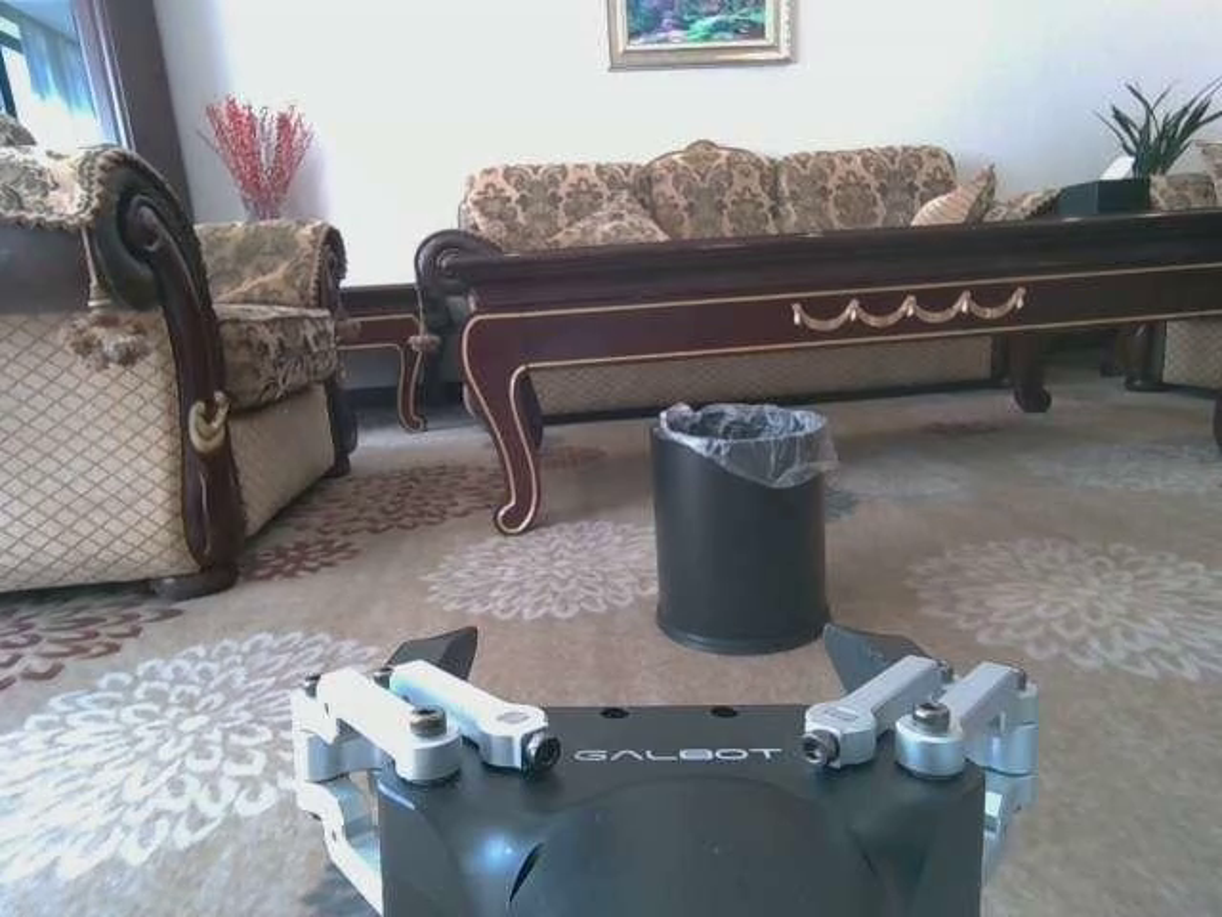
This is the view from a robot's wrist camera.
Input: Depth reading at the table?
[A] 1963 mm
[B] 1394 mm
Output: B
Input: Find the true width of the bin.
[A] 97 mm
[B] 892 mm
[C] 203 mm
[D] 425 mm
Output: C
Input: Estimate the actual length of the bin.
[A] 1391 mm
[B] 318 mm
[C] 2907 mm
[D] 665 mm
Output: B
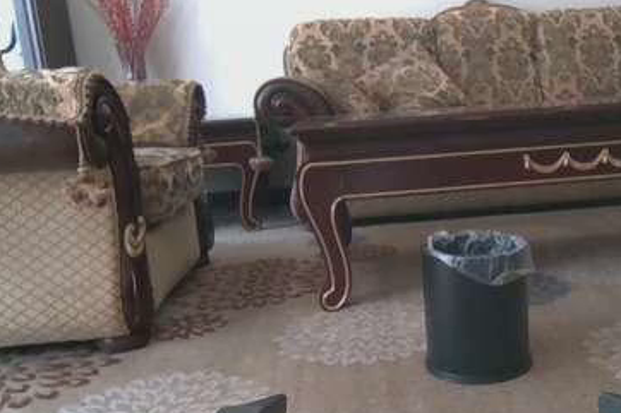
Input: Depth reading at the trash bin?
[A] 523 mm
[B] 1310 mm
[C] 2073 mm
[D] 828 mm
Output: B
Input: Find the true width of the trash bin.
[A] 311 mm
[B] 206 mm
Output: B
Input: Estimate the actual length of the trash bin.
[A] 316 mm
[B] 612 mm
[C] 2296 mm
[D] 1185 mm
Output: A
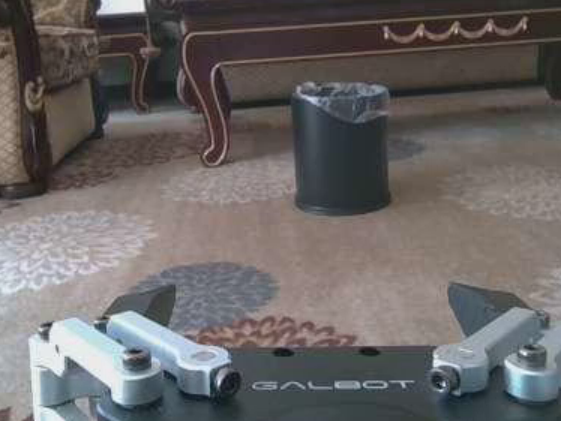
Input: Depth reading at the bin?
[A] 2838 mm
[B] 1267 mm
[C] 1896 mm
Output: B
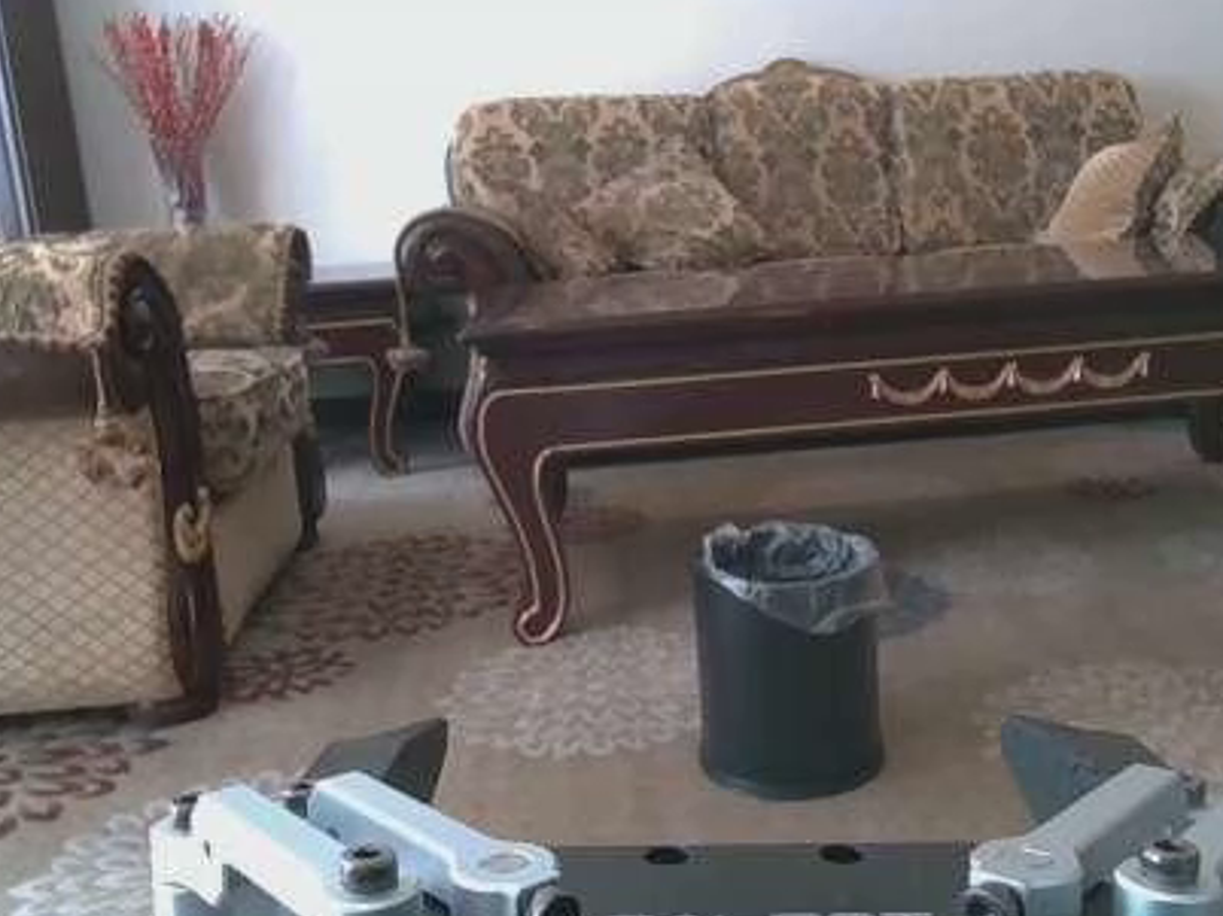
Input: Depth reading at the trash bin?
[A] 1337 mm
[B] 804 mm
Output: A
